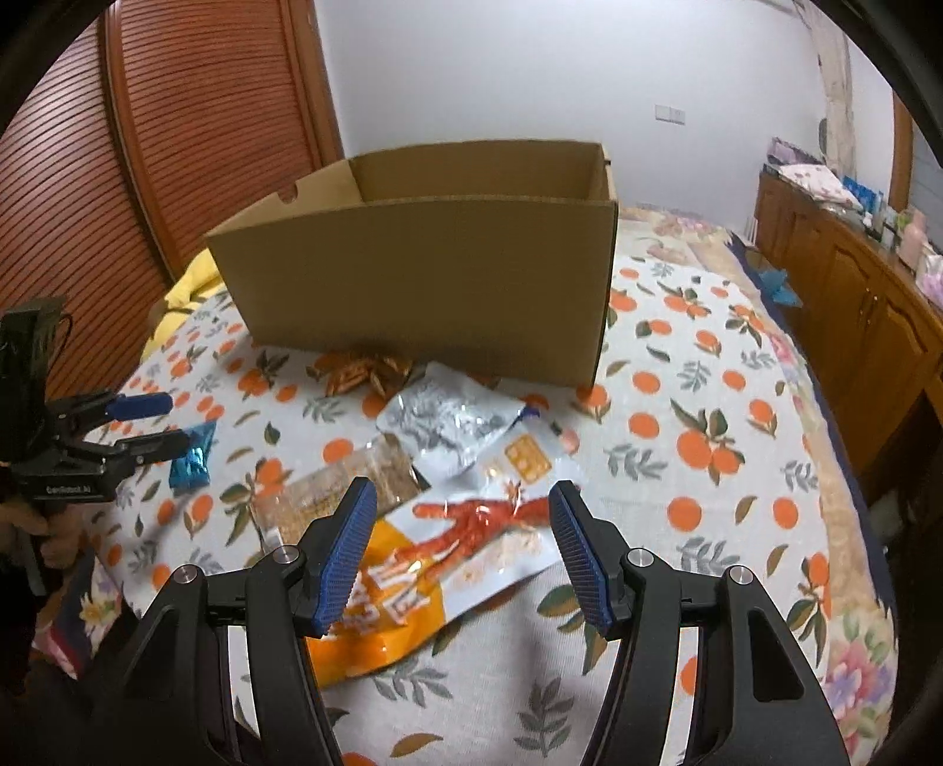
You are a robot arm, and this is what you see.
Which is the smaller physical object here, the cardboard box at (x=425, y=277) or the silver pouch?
the silver pouch

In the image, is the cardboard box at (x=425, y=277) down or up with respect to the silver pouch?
up

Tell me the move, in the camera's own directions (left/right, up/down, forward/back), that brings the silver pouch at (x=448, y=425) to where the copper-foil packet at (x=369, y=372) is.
left: 5.6 cm, up: 3.1 cm and forward: 4.7 cm

